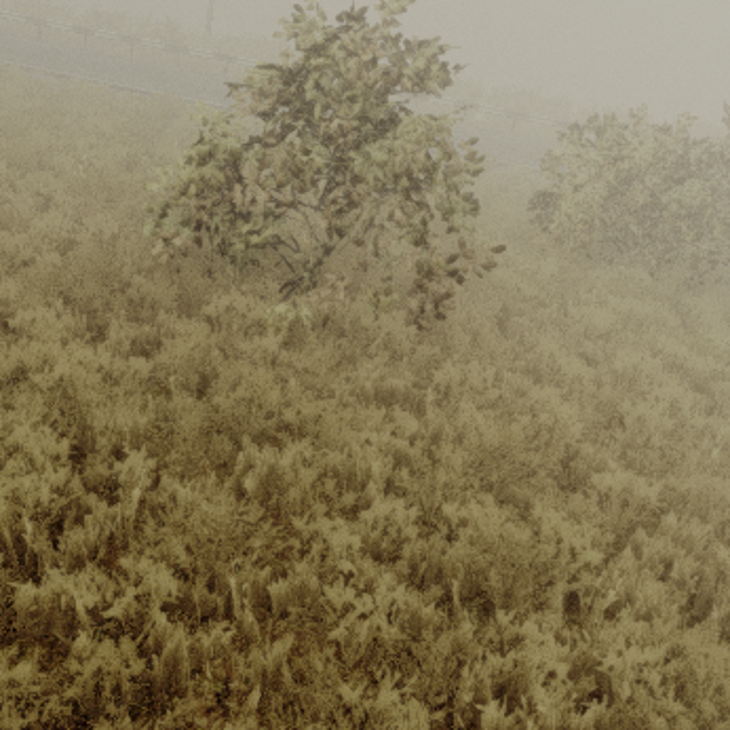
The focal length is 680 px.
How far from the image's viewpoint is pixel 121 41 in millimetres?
26149

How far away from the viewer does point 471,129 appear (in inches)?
927

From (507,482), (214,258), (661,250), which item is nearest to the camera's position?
(507,482)

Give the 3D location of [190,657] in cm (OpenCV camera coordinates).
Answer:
(-97, 158, 419)

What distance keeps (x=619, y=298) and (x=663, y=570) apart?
4.77m

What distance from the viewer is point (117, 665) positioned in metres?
3.82

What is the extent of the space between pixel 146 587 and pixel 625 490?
4.00 meters

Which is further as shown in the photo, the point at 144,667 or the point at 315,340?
the point at 315,340

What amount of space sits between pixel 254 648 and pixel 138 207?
7.47 metres

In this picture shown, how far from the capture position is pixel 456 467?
5.36 m

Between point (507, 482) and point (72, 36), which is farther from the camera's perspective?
point (72, 36)

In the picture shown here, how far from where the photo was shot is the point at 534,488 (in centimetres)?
575

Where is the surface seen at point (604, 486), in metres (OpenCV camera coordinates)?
(1.94, 0.92, 5.64)

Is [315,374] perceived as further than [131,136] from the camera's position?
No

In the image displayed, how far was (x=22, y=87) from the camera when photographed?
15625 mm

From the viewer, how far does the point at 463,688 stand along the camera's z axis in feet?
13.5

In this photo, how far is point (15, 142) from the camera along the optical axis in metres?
12.1

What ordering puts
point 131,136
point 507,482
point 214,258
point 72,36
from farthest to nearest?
point 72,36 → point 131,136 → point 214,258 → point 507,482

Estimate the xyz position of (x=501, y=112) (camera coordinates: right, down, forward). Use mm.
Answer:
(5452, -10147, 25473)

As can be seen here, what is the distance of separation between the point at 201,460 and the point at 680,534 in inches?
149

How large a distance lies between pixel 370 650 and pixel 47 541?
2.09 meters

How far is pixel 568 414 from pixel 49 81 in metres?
18.6

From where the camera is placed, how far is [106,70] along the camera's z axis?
21220 millimetres
